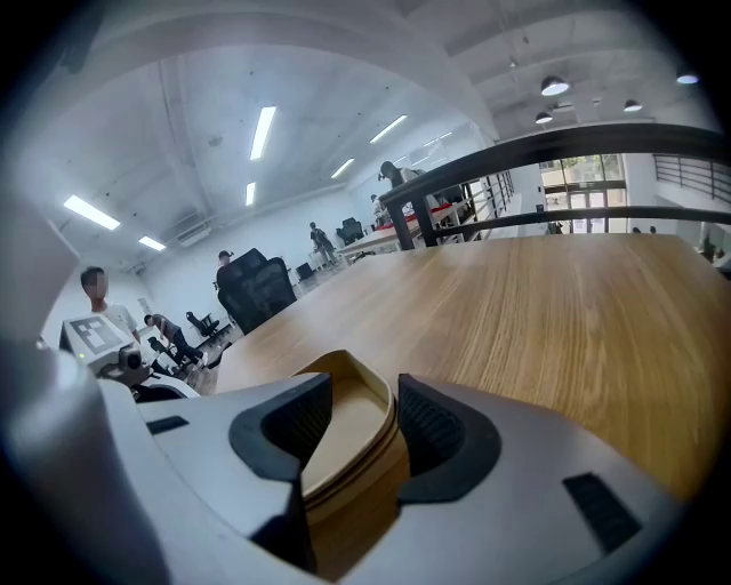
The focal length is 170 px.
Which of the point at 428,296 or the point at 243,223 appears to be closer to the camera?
the point at 428,296

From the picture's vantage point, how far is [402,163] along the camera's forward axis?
4.358m

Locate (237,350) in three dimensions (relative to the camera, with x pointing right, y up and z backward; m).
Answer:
(-0.452, -0.214, -0.510)

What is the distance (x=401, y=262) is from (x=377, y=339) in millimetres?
374

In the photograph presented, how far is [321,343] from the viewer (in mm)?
347

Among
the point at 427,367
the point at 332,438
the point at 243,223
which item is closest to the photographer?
the point at 332,438

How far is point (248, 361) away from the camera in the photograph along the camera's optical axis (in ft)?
1.321

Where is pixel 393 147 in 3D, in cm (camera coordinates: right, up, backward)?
(83.8, 414.5, -416.3)

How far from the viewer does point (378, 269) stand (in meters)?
0.633

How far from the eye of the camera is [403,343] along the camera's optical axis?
0.252 meters

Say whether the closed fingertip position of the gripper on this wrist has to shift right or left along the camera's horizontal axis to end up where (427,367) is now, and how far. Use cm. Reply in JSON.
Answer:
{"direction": "right", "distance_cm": 8.6}

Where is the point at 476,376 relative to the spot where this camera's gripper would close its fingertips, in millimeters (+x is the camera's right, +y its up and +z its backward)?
(129, -41, -50)

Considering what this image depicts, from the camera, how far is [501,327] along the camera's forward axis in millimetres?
191

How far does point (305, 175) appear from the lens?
16.229 feet

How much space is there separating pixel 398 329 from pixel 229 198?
5678 mm

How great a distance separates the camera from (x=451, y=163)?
1.508ft

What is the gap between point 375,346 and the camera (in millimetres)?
273

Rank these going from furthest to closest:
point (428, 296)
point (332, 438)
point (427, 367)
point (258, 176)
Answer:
point (258, 176)
point (428, 296)
point (427, 367)
point (332, 438)

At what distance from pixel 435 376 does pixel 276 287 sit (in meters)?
1.136

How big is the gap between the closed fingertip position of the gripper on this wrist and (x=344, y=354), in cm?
6.3

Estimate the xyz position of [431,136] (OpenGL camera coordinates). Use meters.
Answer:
(1.723, 3.980, -3.427)

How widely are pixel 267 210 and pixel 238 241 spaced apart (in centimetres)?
133.3

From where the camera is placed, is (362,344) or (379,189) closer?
(362,344)

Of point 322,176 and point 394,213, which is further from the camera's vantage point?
point 322,176

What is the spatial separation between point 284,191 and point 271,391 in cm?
636.7

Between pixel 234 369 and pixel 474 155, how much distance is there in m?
0.941

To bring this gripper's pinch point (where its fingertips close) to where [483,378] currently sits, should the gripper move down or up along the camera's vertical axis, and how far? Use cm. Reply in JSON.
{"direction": "down", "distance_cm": 4.2}
